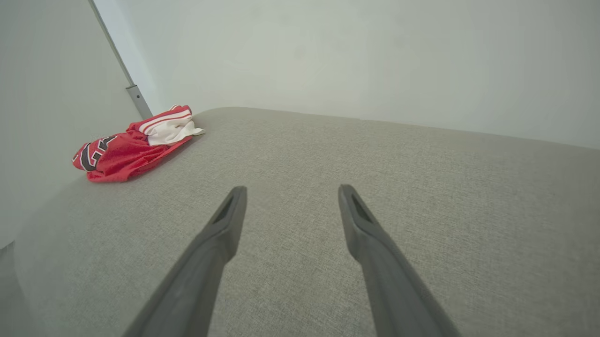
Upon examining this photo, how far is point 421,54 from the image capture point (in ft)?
1.454

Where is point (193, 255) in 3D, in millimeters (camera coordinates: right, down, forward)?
(-34, 22, 70)

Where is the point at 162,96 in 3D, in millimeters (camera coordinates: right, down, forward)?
(-625, -404, 1010)

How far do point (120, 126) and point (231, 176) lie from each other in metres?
0.943

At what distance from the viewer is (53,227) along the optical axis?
0.319 meters

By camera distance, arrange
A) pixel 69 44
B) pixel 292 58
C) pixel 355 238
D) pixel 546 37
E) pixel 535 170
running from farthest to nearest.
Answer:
pixel 69 44, pixel 292 58, pixel 546 37, pixel 535 170, pixel 355 238

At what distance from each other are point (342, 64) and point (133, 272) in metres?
0.556

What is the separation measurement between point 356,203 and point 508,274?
0.147 meters

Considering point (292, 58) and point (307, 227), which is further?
point (292, 58)

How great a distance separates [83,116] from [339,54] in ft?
3.151

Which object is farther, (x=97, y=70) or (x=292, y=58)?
(x=97, y=70)

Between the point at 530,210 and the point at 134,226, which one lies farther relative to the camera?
the point at 134,226

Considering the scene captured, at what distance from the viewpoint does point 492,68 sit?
0.395 metres

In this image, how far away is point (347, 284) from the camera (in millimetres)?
171

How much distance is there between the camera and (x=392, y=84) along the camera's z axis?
502 millimetres

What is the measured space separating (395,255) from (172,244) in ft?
0.779

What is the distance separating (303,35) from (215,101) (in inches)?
17.24

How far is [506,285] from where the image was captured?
14.9 centimetres

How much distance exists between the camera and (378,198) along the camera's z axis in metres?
0.229

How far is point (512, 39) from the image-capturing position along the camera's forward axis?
360 mm

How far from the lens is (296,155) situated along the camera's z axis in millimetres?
317

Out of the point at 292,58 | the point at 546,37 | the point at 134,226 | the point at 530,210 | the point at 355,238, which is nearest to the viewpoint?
the point at 355,238

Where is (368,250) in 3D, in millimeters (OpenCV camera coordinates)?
(23, 22, 76)
